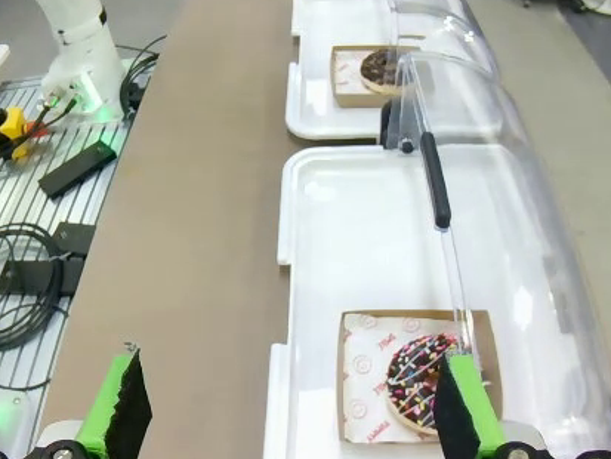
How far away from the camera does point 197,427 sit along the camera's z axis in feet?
1.573

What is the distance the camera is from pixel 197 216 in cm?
65.4

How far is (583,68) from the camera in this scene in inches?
91.54

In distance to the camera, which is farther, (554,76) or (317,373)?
(554,76)

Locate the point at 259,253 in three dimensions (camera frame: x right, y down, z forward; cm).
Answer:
(-5.2, 2.8, 60.9)

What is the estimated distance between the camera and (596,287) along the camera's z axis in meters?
1.546

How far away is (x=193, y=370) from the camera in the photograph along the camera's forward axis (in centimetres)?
51.8

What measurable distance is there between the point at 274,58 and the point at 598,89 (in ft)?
6.583

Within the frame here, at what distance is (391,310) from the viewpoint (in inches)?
20.04

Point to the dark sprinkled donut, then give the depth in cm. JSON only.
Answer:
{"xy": [422, 378], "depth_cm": 46.1}

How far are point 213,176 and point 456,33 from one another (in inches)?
14.14

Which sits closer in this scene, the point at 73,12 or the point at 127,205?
the point at 127,205

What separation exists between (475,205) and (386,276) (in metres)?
0.152

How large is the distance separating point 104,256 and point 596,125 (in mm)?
2127

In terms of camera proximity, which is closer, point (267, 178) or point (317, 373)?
point (317, 373)

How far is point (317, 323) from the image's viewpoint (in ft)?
1.765

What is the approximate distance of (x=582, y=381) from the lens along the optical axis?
460mm

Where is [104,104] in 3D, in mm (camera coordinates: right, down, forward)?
(-412, -259, 1032)
